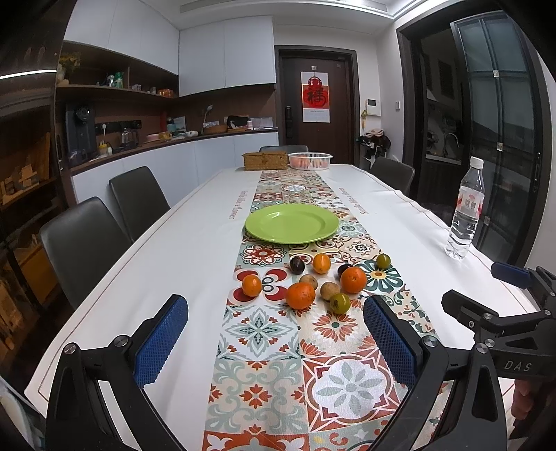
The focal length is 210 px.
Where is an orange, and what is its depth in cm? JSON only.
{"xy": [353, 279], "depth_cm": 28.7}
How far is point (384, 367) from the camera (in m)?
0.187
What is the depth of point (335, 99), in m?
2.167
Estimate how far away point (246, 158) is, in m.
1.180
